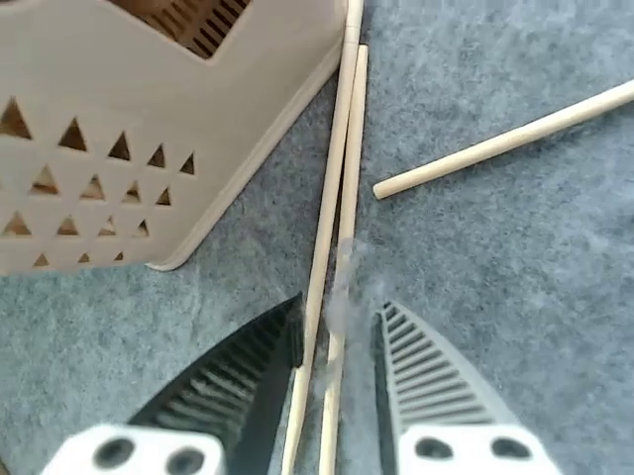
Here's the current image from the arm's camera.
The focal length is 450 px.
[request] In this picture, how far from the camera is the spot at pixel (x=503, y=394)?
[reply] Roughly 148 mm
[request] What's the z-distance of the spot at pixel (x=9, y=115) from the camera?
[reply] Roughly 100 mm
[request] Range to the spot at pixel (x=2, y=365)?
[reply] Roughly 249 mm
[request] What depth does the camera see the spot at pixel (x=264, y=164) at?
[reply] Roughly 186 mm
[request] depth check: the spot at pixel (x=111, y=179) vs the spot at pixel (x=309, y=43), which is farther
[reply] The spot at pixel (x=309, y=43)
